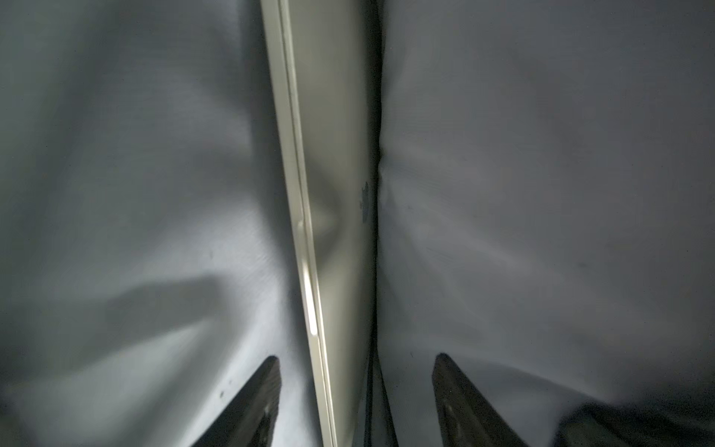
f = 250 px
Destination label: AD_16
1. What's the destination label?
AD_16
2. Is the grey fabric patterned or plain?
The grey fabric looks plain, with only soft folds and shadows.
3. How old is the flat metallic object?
The photo can't show how old it is.
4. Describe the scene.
A thin, flat object with a shiny metallic edge stands upright between two areas of smooth grey fabric. Two dark gripper fingers reach in from the bottom of the view, and the lighting is dim.
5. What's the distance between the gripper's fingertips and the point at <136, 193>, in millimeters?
Roughly 88 millimetres.
